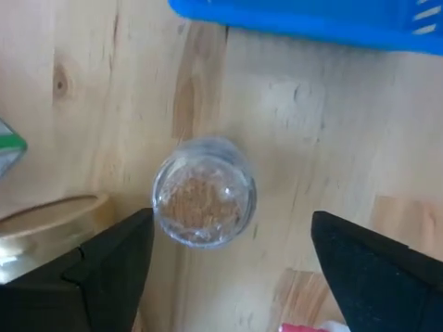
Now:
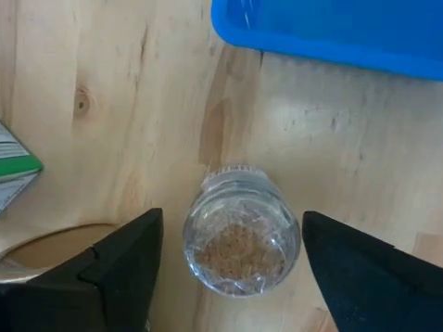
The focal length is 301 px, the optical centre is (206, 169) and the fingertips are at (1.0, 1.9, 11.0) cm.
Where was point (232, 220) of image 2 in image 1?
[193, 177]
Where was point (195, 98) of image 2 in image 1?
[166, 76]
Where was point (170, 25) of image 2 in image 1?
[140, 6]
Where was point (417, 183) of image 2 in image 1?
[374, 148]
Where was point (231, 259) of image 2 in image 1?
[193, 211]
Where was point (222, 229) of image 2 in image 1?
[184, 185]
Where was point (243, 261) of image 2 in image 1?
[203, 212]
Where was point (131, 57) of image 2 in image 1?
[104, 38]
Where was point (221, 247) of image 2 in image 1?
[183, 201]
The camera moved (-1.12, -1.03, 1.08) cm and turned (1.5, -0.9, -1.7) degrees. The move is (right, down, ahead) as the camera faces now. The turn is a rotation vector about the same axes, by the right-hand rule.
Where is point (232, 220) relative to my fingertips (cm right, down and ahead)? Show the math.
Same point in image 1: (193, 177)
Lens distortion: small
With the camera's turn undone = (193, 177) rotated by (-1.5, 0.9, 1.7) degrees = (197, 185)
Disparity in x = 197 - 232 = -35 px
Pixels from centre = 197 - 206 = -9 px
Depth = (focal length * move right - pixels from centre * move ahead) / disparity = (301 * (-1.12) - (-9) * 1.08) / (-35) = (-337.12 - (-9.72)) / (-35) = -327.4 / (-35) = 9.4 cm
Right of the camera = (x - centre x) * depth / focal length = (232 - 206) * 9.4 / 301 = 0.8 cm
Down from the camera = (y - centre y) * depth / focal length = (220 - 169) * 9.4 / 301 = 1.6 cm
From the fingertips = (right, down, depth) - fingertips = (0.8, 1.6, 9.4) - (1.0, 1.9, 11.0) = (-0.2, -0.3, -1.6) cm
Would closing now pinch that exact spot? yes
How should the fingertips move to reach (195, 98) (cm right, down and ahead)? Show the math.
Same point in image 1: (166, 76)
Lens distortion: small
With the camera's turn undone = (166, 76) rotated by (-1.5, 0.9, 1.7) degrees = (174, 84)
Disparity in x = 174 - 195 = -21 px
Pixels from centre = 174 - 206 = -32 px
Depth = (focal length * move right - pixels from centre * move ahead) / disparity = (301 * (-1.12) - (-32) * 1.08) / (-21) = (-337.12 - (-34.56)) / (-21) = -302.56 / (-21) = 14.4 cm
Right of the camera = (x - centre x) * depth / focal length = (195 - 206) * 14.4 / 301 = -0.5 cm
Down from the camera = (y - centre y) * depth / focal length = (98 - 169) * 14.4 / 301 = -3.4 cm
From the fingertips = (right, down, depth) - fingertips = (-0.5, -3.4, 14.4) - (1.0, 1.9, 11.0) = (-1.5, -5.3, 3.4) cm
Would closing now pinch that exact spot? no
